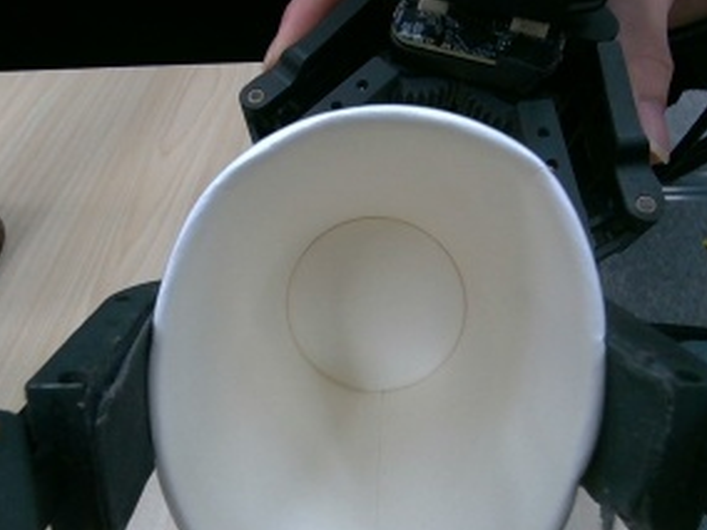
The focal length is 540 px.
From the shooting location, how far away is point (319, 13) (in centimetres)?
16.7

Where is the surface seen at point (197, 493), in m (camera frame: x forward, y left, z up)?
(0.078, 0.023, -0.034)

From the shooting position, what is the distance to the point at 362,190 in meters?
0.10

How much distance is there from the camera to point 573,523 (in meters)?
0.20

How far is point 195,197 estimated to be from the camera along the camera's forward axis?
1.082 feet

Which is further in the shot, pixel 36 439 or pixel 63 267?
pixel 63 267

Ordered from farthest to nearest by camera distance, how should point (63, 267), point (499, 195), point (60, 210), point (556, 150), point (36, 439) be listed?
point (60, 210)
point (63, 267)
point (556, 150)
point (499, 195)
point (36, 439)

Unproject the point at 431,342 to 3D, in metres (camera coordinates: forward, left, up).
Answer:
(0.113, -0.016, -0.016)

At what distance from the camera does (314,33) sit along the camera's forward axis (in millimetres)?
160

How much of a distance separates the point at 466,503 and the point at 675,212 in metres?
1.40

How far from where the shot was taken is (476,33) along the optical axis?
15.4 cm

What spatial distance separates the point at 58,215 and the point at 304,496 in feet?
0.97

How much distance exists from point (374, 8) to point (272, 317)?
0.10 meters

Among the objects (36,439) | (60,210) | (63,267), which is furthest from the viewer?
(60,210)

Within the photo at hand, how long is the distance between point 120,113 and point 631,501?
1.362ft

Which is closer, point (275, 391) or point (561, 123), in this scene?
point (275, 391)

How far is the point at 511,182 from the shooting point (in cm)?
8.1

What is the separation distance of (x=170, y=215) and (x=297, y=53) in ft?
0.62

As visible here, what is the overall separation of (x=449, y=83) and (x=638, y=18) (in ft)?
0.20

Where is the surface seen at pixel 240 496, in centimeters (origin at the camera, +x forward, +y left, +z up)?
(8.3, 1.8, -3.7)

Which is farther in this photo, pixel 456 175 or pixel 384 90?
pixel 384 90

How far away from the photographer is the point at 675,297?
1.12 m

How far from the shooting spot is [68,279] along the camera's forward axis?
284 millimetres
